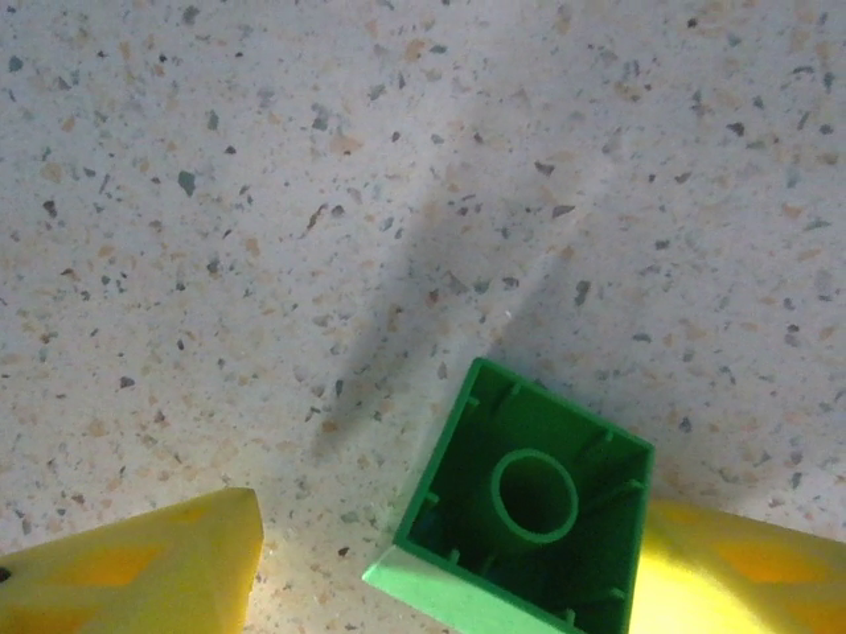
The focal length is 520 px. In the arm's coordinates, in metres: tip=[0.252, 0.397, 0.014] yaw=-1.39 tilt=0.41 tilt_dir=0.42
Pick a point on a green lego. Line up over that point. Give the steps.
Green lego: at (518, 535)
Spot straight below the gripper: (432, 514)
Offset right in the image: about 0.014 m
Offset up in the image: about 0.006 m, ignoring height (the point only appears below the landing spot because of the viewpoint)
Image right, in the arm's axes = (cos(yaw), sin(yaw)) = (cos(-1.39), sin(-1.39)) = (0.180, -0.984)
Image up, in the arm's axes = (-sin(yaw), cos(yaw)) = (0.984, 0.180)
Move = offset right * image right + offset up * image up = 0.014 * (0.180, -0.984) + 0.006 * (0.984, 0.180) = (0.008, -0.013) m
Target = tip + move = (0.252, 0.397) + (0.008, -0.013) = (0.260, 0.384) m
Length of the move = sqrt(0.008^2 + (-0.013)^2) = 0.015 m
Already lined up (within 0.02 m)? 0.015 < 0.02, so yes
